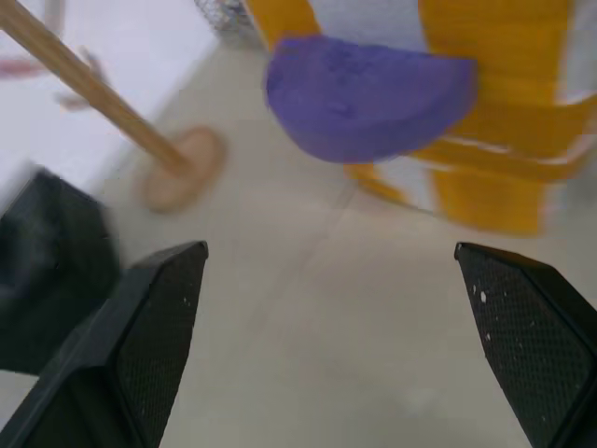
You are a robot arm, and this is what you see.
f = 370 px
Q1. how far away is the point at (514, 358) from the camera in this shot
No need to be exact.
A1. approximately 0.08 m

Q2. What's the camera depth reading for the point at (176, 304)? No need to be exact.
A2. approximately 0.08 m

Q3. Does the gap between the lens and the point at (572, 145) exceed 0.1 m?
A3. yes

